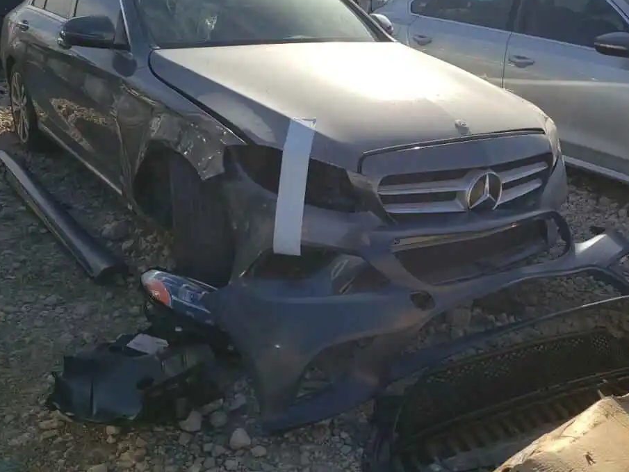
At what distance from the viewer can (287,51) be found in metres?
3.65

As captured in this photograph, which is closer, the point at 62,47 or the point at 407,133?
the point at 407,133

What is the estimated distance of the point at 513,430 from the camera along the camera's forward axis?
8.55 ft

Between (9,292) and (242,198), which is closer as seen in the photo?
(242,198)

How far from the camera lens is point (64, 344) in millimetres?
3352

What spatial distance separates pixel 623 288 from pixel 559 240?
36 cm

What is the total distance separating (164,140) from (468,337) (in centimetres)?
159

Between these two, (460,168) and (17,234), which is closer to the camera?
(460,168)

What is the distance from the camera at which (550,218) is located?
3.07 metres

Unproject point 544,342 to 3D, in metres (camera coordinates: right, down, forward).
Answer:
(0.94, 0.43, 2.92)

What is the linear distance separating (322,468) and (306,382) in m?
0.36

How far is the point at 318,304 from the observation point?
2.58 meters

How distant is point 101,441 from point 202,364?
46 centimetres

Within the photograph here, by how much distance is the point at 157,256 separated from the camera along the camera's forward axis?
13.5ft

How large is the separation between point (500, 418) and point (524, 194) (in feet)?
3.11

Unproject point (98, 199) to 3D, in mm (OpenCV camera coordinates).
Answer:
(-1458, -251, 4951)

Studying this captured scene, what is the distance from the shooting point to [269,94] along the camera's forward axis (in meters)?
3.03

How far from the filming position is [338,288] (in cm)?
261

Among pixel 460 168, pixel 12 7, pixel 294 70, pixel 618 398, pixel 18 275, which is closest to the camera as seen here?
pixel 618 398

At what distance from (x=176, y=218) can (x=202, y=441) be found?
97 cm

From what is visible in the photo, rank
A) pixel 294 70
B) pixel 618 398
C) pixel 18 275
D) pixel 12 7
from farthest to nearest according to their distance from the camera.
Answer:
pixel 12 7 → pixel 18 275 → pixel 294 70 → pixel 618 398

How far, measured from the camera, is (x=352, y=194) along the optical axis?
8.83 ft

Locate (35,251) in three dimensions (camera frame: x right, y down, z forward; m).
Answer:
(-1.59, 0.09, 4.21)
